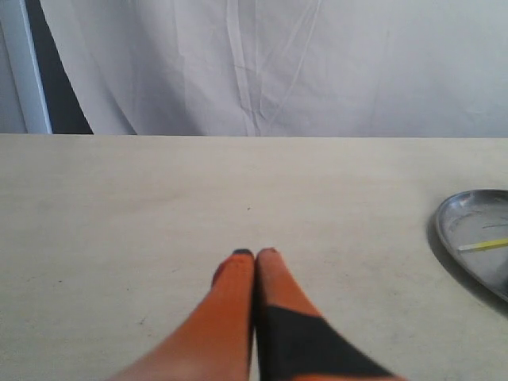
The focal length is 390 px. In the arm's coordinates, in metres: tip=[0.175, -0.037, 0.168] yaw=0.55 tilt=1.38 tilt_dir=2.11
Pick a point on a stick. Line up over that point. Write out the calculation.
Stick: at (491, 245)
Going straight down, the gripper lands: below the picture
Gap right in the picture ≈ 0.284 m
Gap up in the picture ≈ 0.255 m
Picture right, in the arm's axes = (cos(yaw), sin(yaw)) = (cos(0.55), sin(0.55)) = (0.853, 0.523)
Picture up, in the arm's axes = (-sin(yaw), cos(yaw)) = (-0.523, 0.853)
Move = gap right × picture right + gap up × picture up = 0.284 × (0.853, 0.523) + 0.255 × (-0.523, 0.853) = (0.109, 0.366) m
New position = tip + move = (0.175, -0.037) + (0.109, 0.366) = (0.284, 0.329) m
Distance to move = √(0.109² + 0.366²) = 0.382 m
Lined up before moving (within 0.02 m)? 0.382 ≥ 0.02, so no
